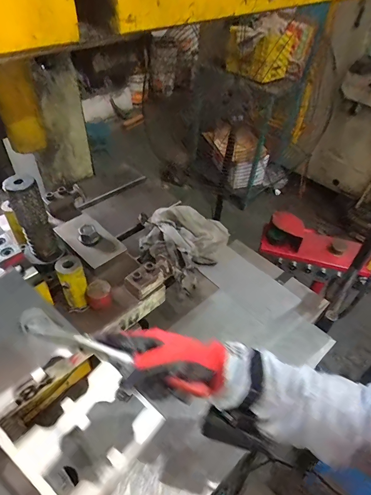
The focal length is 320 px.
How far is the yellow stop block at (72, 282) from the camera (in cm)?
53.8
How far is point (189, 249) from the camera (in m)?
0.80
